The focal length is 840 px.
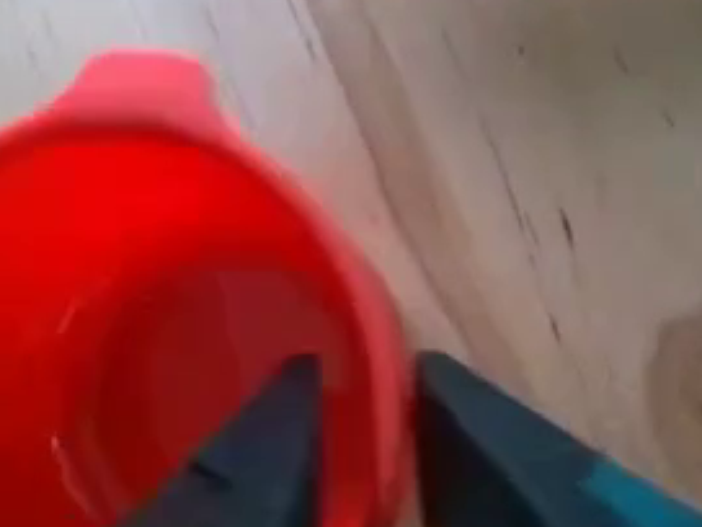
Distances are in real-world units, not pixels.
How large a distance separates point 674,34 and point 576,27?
0.01 meters

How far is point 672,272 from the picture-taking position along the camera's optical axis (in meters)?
0.13

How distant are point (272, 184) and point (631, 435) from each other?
0.07 metres

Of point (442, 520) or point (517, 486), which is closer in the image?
point (517, 486)

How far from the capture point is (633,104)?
0.14 metres

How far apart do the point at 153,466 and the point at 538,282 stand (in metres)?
0.07

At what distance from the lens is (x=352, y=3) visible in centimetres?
15.0

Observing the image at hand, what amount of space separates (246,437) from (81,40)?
11.2cm

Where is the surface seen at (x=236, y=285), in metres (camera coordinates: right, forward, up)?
(-0.020, 0.140, -0.004)

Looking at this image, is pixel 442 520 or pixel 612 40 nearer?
pixel 442 520

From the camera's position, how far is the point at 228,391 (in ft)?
0.46

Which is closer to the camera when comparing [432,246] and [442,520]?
[442,520]

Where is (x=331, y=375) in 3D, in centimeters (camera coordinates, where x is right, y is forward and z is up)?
(-0.3, 13.5, -1.8)

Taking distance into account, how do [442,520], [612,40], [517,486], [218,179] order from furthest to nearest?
[612,40]
[218,179]
[442,520]
[517,486]

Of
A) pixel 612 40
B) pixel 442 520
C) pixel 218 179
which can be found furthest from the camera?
pixel 612 40

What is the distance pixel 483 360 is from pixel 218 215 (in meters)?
0.05

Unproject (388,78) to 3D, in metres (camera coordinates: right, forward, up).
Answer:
(0.006, 0.147, 0.032)

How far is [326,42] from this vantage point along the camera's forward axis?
0.493 feet

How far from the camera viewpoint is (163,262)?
137 mm

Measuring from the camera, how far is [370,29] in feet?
0.49

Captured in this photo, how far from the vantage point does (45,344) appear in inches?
5.22

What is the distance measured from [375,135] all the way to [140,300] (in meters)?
0.05

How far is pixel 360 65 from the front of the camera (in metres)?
0.15
